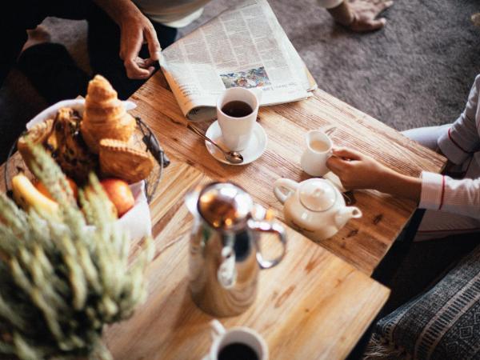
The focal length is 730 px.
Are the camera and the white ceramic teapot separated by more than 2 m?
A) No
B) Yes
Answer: A
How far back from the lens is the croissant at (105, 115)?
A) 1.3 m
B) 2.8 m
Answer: A
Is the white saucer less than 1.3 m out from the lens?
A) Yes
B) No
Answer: B
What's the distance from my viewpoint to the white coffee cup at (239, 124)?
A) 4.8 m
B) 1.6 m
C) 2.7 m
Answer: B
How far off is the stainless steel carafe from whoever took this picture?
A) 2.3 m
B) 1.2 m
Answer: B
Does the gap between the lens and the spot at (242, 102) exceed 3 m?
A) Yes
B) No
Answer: B
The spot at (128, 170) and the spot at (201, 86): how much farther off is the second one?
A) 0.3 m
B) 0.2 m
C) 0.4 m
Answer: C
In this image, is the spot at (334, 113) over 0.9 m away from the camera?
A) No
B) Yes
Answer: B
